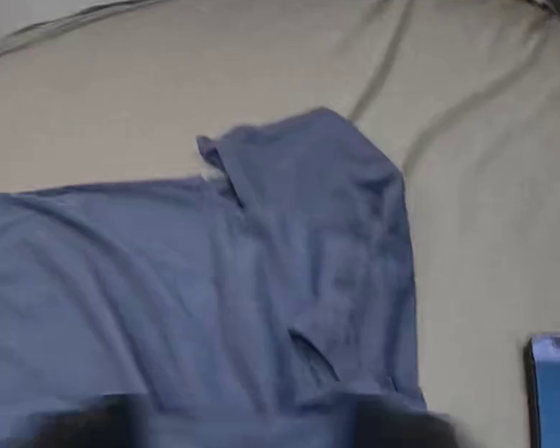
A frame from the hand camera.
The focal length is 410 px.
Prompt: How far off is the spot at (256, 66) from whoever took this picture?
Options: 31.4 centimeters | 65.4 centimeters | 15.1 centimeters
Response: 65.4 centimeters

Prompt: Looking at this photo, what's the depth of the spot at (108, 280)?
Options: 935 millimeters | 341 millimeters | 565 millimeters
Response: 341 millimeters

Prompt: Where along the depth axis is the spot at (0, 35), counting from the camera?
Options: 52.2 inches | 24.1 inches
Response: 52.2 inches

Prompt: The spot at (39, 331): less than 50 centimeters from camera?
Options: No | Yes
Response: Yes

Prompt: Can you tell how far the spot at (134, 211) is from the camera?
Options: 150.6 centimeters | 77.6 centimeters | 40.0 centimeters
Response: 40.0 centimeters

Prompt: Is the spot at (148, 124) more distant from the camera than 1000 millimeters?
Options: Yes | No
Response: No

